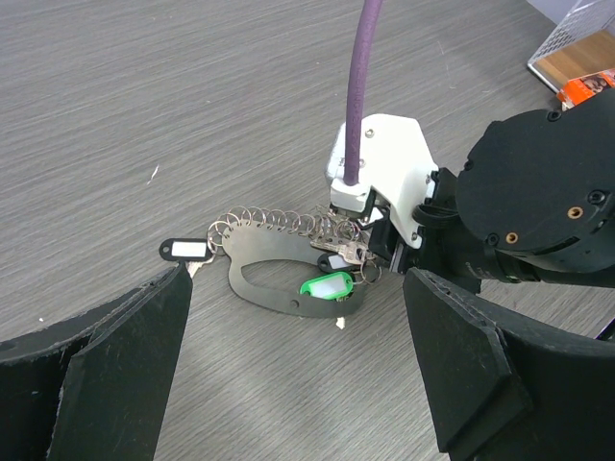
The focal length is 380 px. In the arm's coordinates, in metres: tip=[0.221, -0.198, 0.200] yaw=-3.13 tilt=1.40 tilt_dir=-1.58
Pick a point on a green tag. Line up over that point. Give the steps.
Green tag: pixel (333, 285)
Where the gripper would land: (271, 365)
Error right in the image ≈ 0.053 m
Error up in the image ≈ 0.068 m
Image right, in the arm's axes = (cos(yaw), sin(yaw)) = (cos(-3.13), sin(-3.13)) = (-1.000, -0.012)
Image up, in the arm's axes = (-sin(yaw), cos(yaw)) = (0.012, -1.000)
Move = error right × image right + error up × image up = 0.053 × (-1.000, -0.012) + 0.068 × (0.012, -1.000) = (-0.052, -0.069) m
New position = tip + move = (0.221, -0.198) + (-0.052, -0.069) = (0.169, -0.267) m
Length of the move = √((-0.052)² + (-0.069)²) = 0.086 m
Already lined up (within 0.02 m)? 0.086 ≥ 0.02, so no
